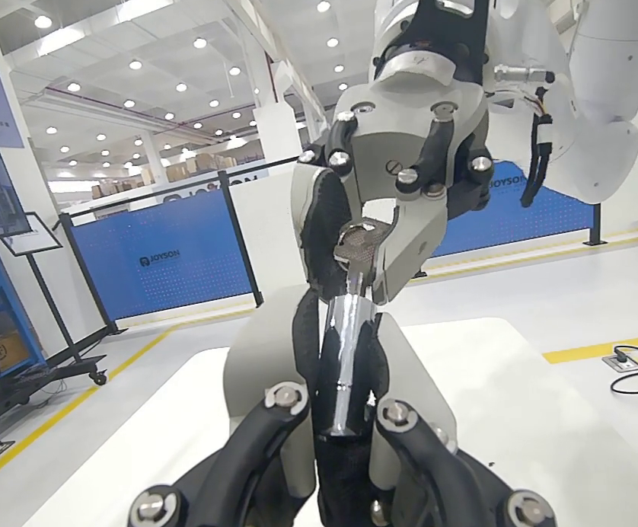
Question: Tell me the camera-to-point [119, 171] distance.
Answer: The z-distance from the camera to point [119, 171] is 5.49 m.

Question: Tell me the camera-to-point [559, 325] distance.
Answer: The z-distance from the camera to point [559, 325] is 1.69 m.

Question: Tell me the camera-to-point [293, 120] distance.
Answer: The z-distance from the camera to point [293, 120] is 4.87 m.

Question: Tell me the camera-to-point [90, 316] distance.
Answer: The z-distance from the camera to point [90, 316] is 3.51 m.

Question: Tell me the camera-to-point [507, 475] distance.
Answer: The z-distance from the camera to point [507, 475] is 0.28 m.

